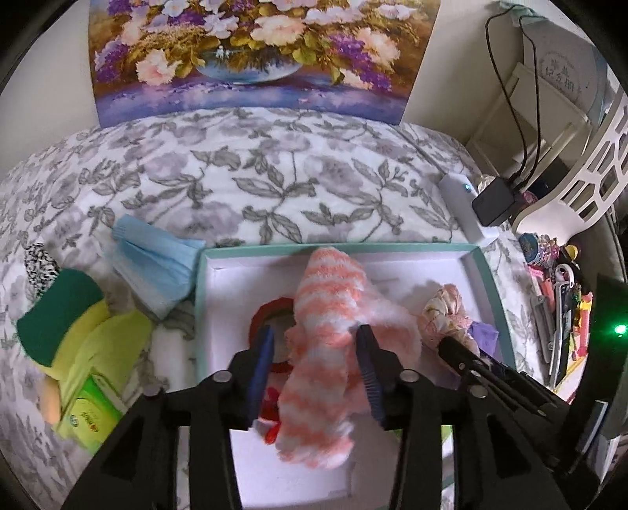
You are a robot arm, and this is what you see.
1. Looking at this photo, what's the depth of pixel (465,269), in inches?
10.0in
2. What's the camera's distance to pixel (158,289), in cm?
16.4cm
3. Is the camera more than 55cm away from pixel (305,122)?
No
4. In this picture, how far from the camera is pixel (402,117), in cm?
36.5cm
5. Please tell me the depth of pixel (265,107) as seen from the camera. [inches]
13.2in
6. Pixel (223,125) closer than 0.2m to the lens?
No
